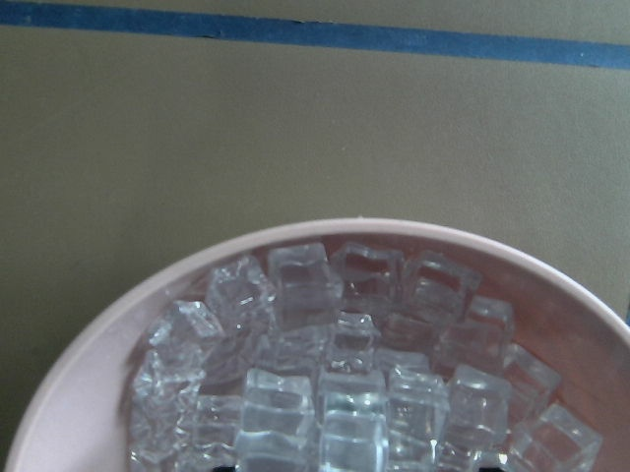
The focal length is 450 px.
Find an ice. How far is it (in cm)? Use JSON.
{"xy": [309, 287], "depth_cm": 16.0}
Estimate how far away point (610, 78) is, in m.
0.201
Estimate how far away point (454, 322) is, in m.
0.168
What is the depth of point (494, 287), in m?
0.157
